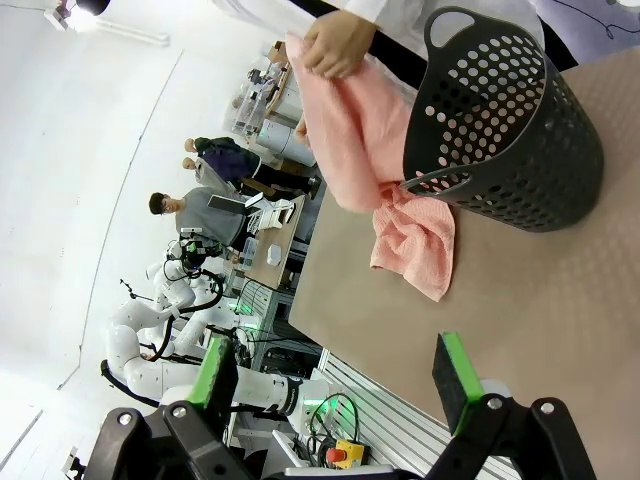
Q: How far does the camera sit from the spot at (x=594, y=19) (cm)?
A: Its depth is about 119.1 cm.
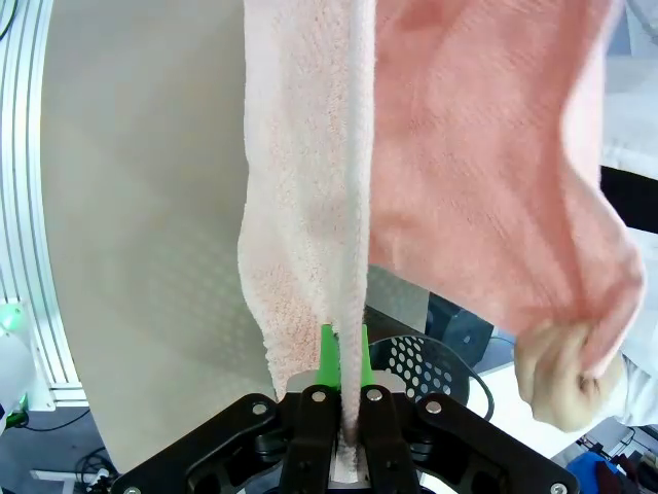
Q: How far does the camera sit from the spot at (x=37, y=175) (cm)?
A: Its depth is about 47.9 cm.
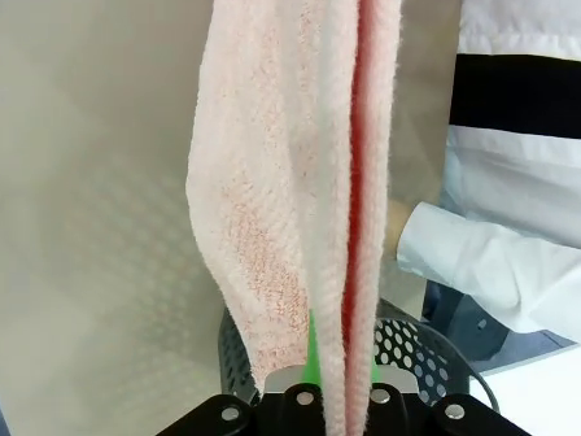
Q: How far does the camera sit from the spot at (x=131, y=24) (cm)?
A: Its depth is about 42.7 cm.
